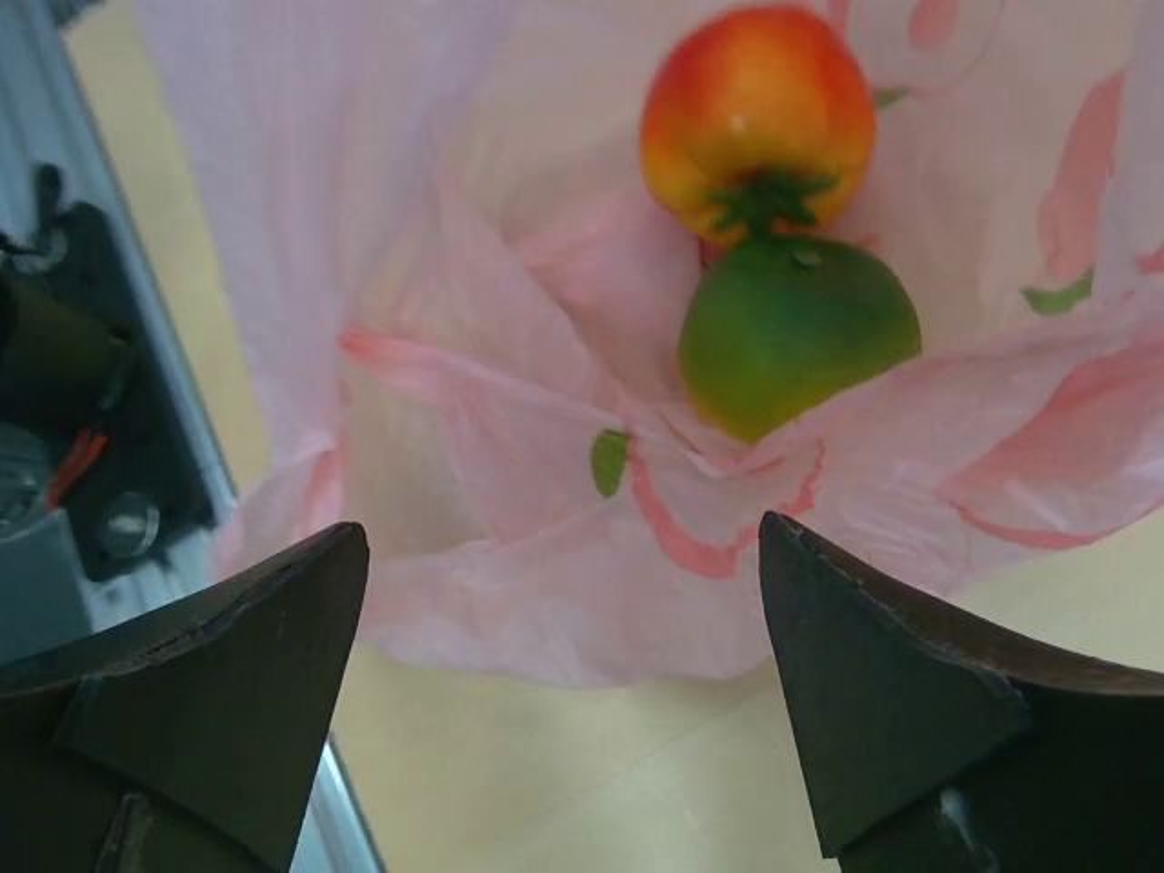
depth reading for the green round fruit ... 22.0cm
width across the green round fruit ... 7.4cm
the green calyx depth estimate ... 23.0cm
